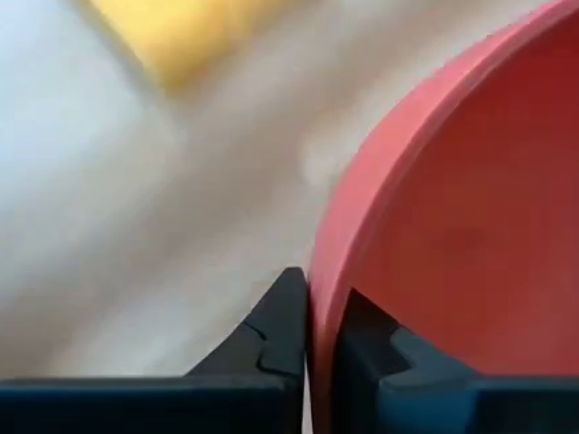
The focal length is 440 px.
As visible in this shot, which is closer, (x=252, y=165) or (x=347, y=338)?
(x=347, y=338)

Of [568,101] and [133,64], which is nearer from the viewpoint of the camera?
[568,101]

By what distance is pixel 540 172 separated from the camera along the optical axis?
115 mm

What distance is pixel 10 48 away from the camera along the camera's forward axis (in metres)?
0.209

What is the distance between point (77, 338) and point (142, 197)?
2.82 inches

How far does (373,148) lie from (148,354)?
0.155 metres

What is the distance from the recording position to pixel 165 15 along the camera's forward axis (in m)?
0.196

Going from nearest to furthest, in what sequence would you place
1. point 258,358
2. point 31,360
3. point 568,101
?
1. point 258,358
2. point 568,101
3. point 31,360

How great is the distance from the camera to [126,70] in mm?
209

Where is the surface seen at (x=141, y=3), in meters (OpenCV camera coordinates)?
(-0.069, -0.099, 0.197)

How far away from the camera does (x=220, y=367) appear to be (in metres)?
0.060

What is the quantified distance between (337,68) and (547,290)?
134mm

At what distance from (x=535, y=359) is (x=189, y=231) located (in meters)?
0.144

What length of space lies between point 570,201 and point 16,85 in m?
0.236

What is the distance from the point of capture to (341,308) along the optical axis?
0.076 meters

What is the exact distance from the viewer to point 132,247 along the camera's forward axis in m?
0.201

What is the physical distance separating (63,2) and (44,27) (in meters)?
0.016

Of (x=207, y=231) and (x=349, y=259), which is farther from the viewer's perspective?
(x=207, y=231)

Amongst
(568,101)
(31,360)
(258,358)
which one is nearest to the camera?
(258,358)

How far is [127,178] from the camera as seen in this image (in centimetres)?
20.3

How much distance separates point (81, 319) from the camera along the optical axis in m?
0.198

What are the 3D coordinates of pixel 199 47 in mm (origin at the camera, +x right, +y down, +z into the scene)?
(-41, -76, 194)

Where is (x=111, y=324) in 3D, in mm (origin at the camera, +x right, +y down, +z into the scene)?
(-82, 50, 197)
